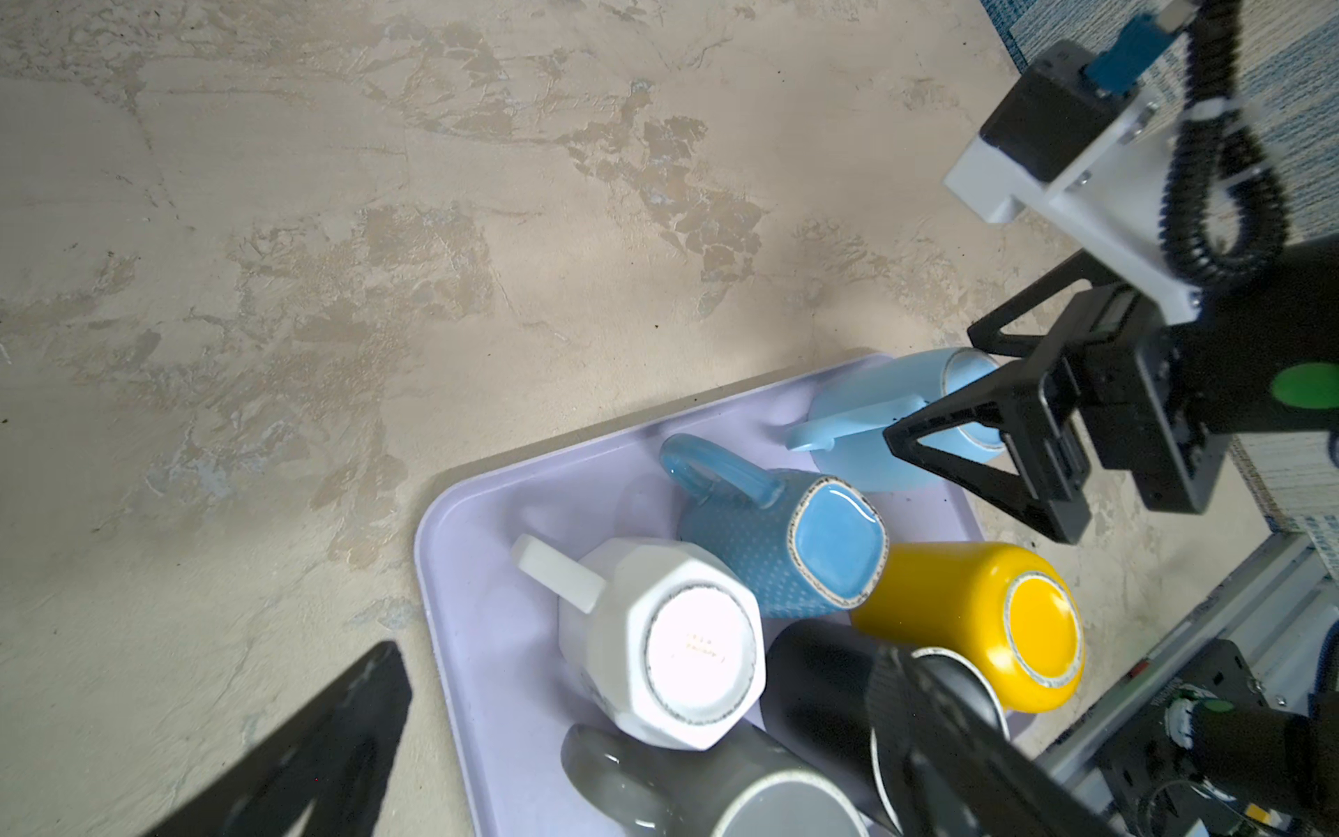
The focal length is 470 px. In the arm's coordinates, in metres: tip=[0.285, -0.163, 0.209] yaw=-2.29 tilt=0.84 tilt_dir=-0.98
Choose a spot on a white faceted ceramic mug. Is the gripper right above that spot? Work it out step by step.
White faceted ceramic mug: pixel (657, 612)
Where the gripper would land: (556, 614)
Gap right in the picture ≈ 0.026 m
Gap up in the picture ≈ 0.007 m
Picture right, in the arm's axes = (cos(yaw), sin(yaw)) = (cos(-2.29), sin(-2.29)) = (-0.659, -0.752)
Picture up, in the arm's axes = (-sin(yaw), cos(yaw)) = (0.752, -0.659)
Move = gap right · picture right + gap up · picture up = 0.026 · (-0.659, -0.752) + 0.007 · (0.752, -0.659) = (-0.012, -0.024) m
Target = tip + move = (0.285, -0.163) + (-0.012, -0.024) = (0.273, -0.187) m
Distance to move = √((-0.012)² + (-0.024)²) = 0.027 m
Lined up (within 0.02 m)? 0.027 ≥ 0.02, so no
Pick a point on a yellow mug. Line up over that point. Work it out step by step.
Yellow mug: pixel (978, 600)
Where the gripper would land: (556, 614)
Gap right in the picture ≈ 0.206 m
Gap up in the picture ≈ 0.008 m
Picture right, in the arm's axes = (cos(yaw), sin(yaw)) = (cos(-2.29), sin(-2.29)) = (-0.659, -0.752)
Picture up, in the arm's axes = (-sin(yaw), cos(yaw)) = (0.752, -0.659)
Move = gap right · picture right + gap up · picture up = 0.206 · (-0.659, -0.752) + 0.008 · (0.752, -0.659) = (-0.130, -0.160) m
Target = tip + move = (0.285, -0.163) + (-0.130, -0.160) = (0.155, -0.323) m
Distance to move = √((-0.130)² + (-0.160)²) = 0.206 m
Lined up before moving (within 0.02 m)? 0.206 ≥ 0.02, so no
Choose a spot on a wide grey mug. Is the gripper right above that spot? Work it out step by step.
Wide grey mug: pixel (741, 789)
Where the gripper would land: (556, 614)
Gap right in the picture ≈ 0.057 m
Gap up in the picture ≈ -0.048 m
Picture right, in the arm's axes = (cos(yaw), sin(yaw)) = (cos(-2.29), sin(-2.29)) = (-0.659, -0.752)
Picture up, in the arm's axes = (-sin(yaw), cos(yaw)) = (0.752, -0.659)
Move = gap right · picture right + gap up · picture up = 0.057 · (-0.659, -0.752) + (-0.048) · (0.752, -0.659) = (-0.074, -0.011) m
Target = tip + move = (0.285, -0.163) + (-0.074, -0.011) = (0.211, -0.174) m
Distance to move = √((-0.074)² + (-0.011)²) = 0.075 m
Lined up (within 0.02 m)? 0.075 ≥ 0.02, so no
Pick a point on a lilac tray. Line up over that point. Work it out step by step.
Lilac tray: pixel (588, 492)
Where the gripper would land: (556, 614)
Gap right in the picture ≈ 0.015 m
Gap up in the picture ≈ 0.065 m
Picture right, in the arm's axes = (cos(yaw), sin(yaw)) = (cos(-2.29), sin(-2.29)) = (-0.659, -0.752)
Picture up, in the arm's axes = (-sin(yaw), cos(yaw)) = (0.752, -0.659)
Move = gap right · picture right + gap up · picture up = 0.015 · (-0.659, -0.752) + 0.065 · (0.752, -0.659) = (0.039, -0.054) m
Target = tip + move = (0.285, -0.163) + (0.039, -0.054) = (0.324, -0.217) m
Distance to move = √(0.039² + (-0.054)²) = 0.067 m
Lined up before moving (within 0.02 m)? 0.067 ≥ 0.02, so no
